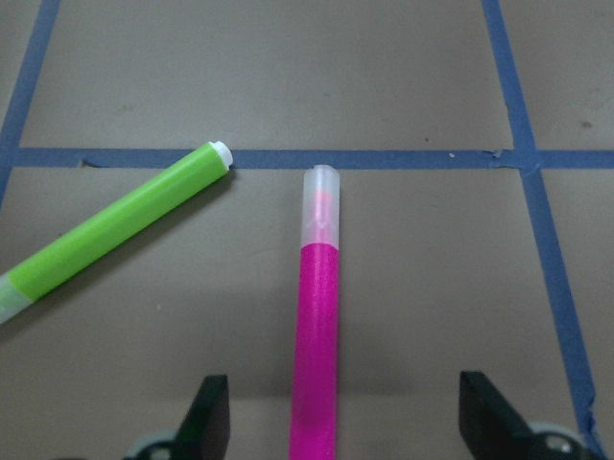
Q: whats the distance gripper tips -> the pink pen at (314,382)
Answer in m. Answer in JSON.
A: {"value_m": 0.011}
